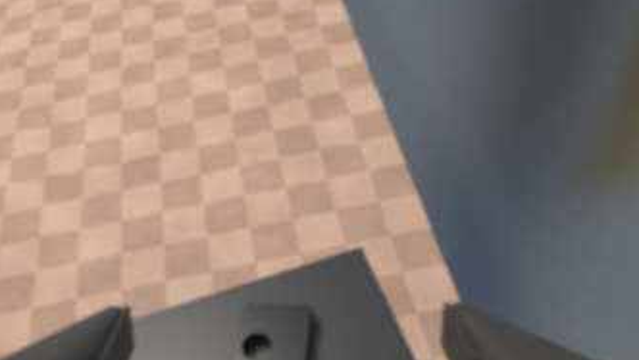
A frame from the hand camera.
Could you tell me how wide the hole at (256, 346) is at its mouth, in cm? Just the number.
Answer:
2.7
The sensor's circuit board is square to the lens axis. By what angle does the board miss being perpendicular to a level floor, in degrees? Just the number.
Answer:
48
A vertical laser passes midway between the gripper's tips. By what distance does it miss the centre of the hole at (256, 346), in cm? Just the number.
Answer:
20.0
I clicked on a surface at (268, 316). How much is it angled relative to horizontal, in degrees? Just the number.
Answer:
0
